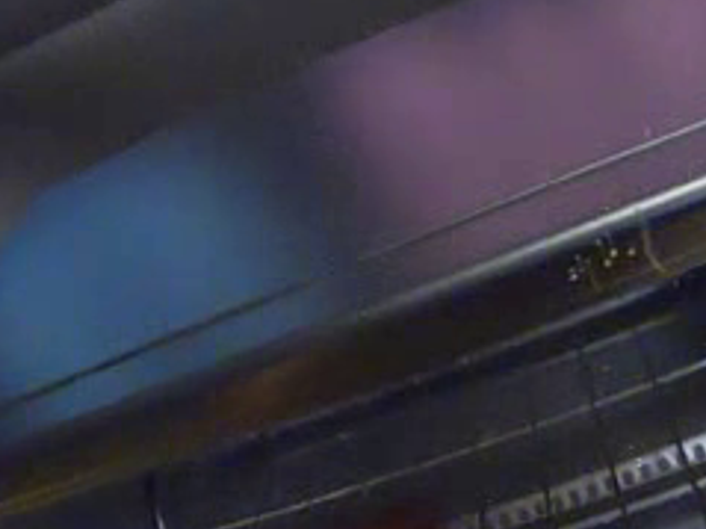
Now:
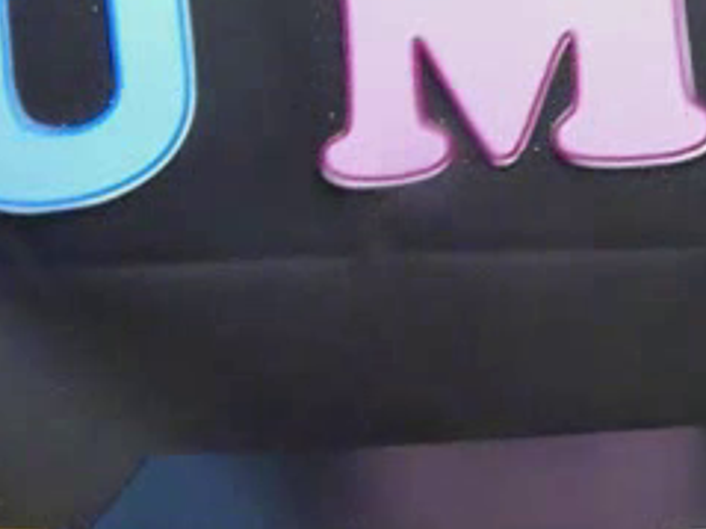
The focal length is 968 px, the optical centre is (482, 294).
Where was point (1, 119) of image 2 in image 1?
out of view
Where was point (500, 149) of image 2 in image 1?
out of view
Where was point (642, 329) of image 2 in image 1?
out of view
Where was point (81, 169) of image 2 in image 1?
out of view
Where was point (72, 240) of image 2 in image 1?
out of view
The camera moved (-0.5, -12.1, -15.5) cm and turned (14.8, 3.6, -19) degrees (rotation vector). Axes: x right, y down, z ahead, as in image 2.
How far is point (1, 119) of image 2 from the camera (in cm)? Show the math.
In image 1: out of view, so can't triangulate
Depth ≈ 78.0 cm
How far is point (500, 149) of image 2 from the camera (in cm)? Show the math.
In image 1: out of view, so can't triangulate
Depth ≈ 84.2 cm
